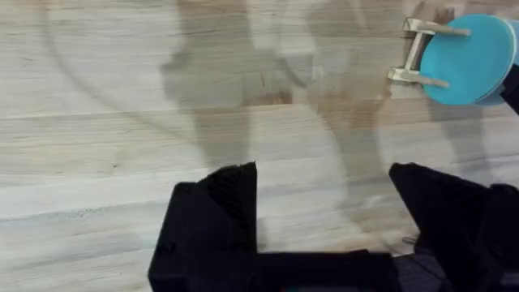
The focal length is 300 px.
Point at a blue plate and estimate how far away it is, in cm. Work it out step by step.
Position in the image: (469, 61)
Endpoints: (447, 35), (493, 89)
Apparent size = sqrt((493 - 447)^2 + (89 - 35)^2) = 71 px
Physical size: about 9.6 cm
Distance = focal length * physical size / apparent size = 300 * 9.6 / 71 = 40.6 cm
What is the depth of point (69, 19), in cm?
32.1
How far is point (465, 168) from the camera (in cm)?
57.9
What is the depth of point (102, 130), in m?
0.380
